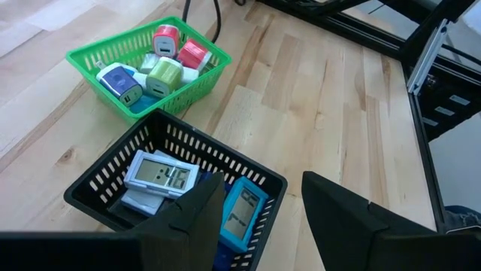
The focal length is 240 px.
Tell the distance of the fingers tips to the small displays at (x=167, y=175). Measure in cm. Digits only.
15
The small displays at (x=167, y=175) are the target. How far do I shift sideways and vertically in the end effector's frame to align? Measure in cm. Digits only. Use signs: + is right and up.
[-8, -6]
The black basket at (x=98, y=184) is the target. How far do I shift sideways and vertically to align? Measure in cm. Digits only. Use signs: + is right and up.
[-13, -5]
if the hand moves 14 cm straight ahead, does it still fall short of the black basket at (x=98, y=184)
no
